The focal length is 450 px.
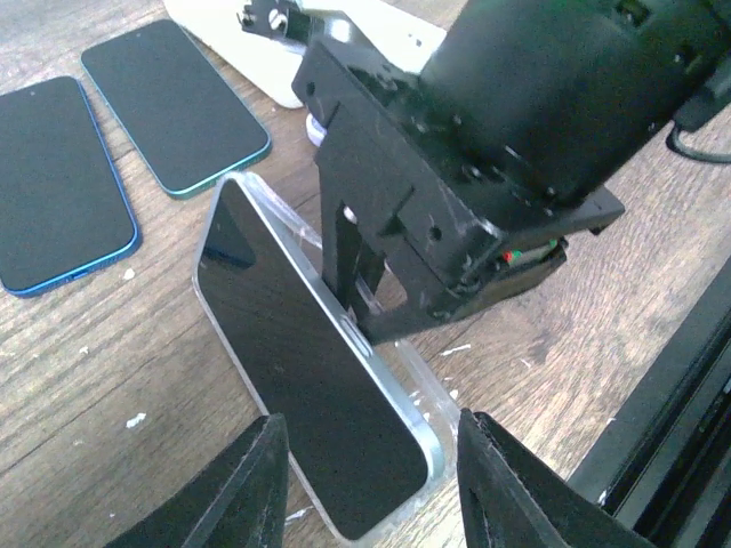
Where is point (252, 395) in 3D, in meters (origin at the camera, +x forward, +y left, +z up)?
(0.205, 0.054, -0.054)

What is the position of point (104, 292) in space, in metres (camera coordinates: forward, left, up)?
(0.233, 0.139, -0.008)

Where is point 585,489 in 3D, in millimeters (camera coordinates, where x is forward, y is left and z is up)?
(200, -97, -95)

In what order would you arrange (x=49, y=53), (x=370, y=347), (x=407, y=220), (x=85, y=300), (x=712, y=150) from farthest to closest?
1. (x=49, y=53)
2. (x=712, y=150)
3. (x=85, y=300)
4. (x=370, y=347)
5. (x=407, y=220)

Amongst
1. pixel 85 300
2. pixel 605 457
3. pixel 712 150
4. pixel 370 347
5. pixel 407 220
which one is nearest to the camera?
pixel 407 220

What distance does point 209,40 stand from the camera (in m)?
0.313

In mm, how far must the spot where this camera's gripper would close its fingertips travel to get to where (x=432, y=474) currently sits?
51

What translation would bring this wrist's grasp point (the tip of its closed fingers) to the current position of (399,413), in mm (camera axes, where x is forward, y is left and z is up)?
(44, -8, -8)

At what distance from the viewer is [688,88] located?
9.0 centimetres

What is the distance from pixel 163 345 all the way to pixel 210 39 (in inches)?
8.79

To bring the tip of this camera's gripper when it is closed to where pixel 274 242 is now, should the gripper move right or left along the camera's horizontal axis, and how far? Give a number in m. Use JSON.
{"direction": "left", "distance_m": 0.037}

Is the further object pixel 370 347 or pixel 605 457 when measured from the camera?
pixel 605 457

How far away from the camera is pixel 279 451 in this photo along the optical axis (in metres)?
0.088

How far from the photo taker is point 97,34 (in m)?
0.325

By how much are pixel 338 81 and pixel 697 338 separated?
0.236 meters

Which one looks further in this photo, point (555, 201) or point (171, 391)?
point (171, 391)

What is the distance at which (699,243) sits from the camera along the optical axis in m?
0.257

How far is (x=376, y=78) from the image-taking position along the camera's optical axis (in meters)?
0.101

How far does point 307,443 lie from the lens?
179 mm

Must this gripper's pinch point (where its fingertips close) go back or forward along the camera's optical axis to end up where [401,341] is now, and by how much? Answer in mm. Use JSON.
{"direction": "forward", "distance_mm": 64}

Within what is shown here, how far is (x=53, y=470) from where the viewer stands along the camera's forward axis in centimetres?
19.4

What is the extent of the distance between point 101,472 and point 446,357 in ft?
0.542

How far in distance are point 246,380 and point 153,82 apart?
0.697 feet

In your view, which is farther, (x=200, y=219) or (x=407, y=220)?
(x=200, y=219)

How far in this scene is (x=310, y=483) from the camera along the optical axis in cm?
18.3

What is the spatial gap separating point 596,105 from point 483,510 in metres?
0.082

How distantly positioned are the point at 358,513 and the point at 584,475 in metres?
0.108
